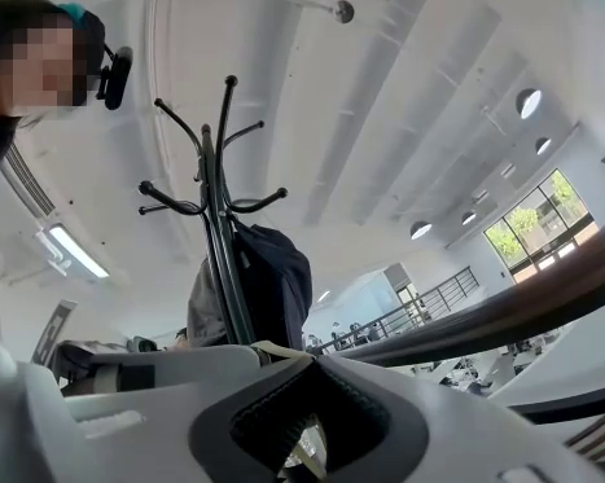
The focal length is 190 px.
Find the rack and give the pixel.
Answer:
(219, 196)

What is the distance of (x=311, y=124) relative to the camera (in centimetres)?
273.5

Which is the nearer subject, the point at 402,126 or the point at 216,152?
the point at 216,152

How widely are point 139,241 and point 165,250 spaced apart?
20.07 inches

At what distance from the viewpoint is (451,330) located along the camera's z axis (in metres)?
0.264

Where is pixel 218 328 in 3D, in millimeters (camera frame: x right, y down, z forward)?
(-130, 128, 267)

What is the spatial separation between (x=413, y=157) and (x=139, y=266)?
587.8cm

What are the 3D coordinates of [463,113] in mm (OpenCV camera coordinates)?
(3051, -2631, 2785)

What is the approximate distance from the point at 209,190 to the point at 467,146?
545.1 cm

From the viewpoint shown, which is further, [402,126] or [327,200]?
[327,200]

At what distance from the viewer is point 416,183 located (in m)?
4.316

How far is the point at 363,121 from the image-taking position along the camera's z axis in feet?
9.609

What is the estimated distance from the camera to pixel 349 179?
3904mm

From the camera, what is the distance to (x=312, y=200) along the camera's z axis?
410.2 cm

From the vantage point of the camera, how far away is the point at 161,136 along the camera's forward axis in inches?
71.66

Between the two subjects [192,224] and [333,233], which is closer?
[192,224]

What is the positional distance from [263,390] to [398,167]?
468.8 cm

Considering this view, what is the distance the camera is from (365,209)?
4.866m
